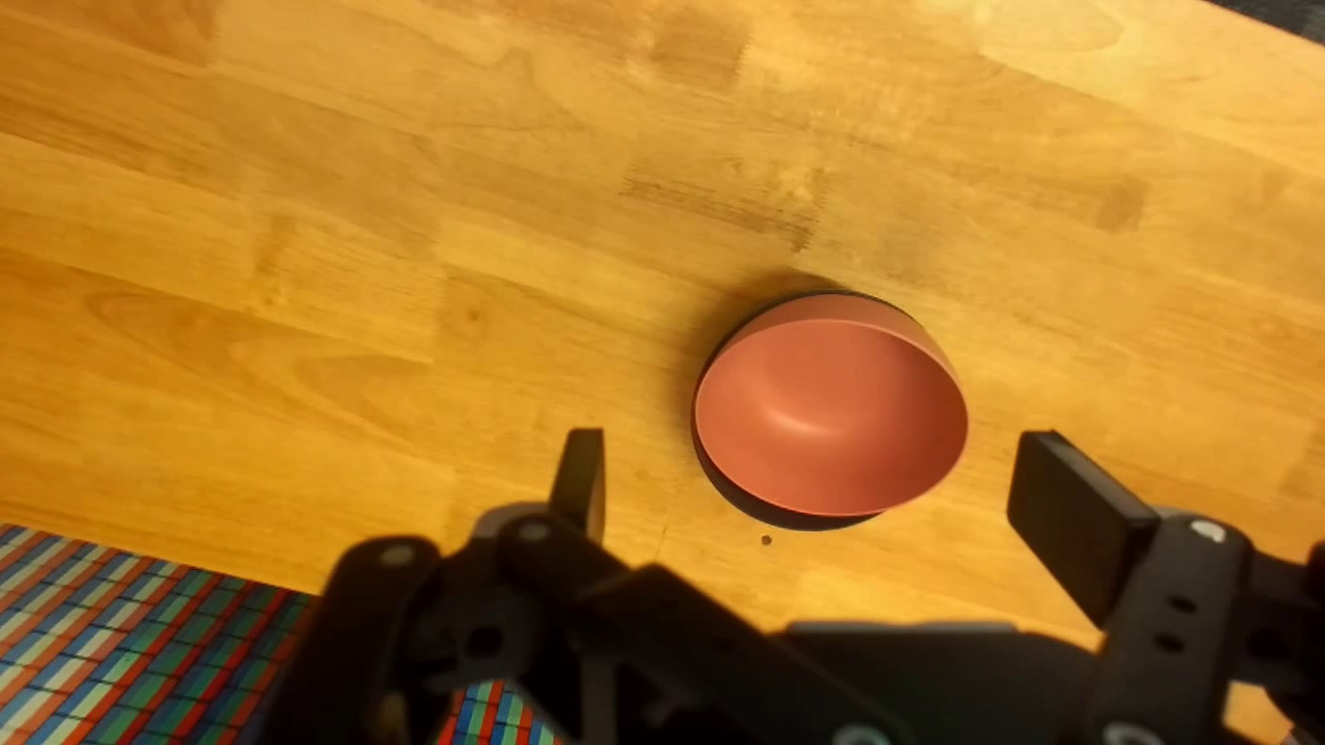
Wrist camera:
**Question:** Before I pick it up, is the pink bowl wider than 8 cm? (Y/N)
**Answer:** Y

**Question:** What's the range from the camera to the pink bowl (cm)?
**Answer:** 56.2

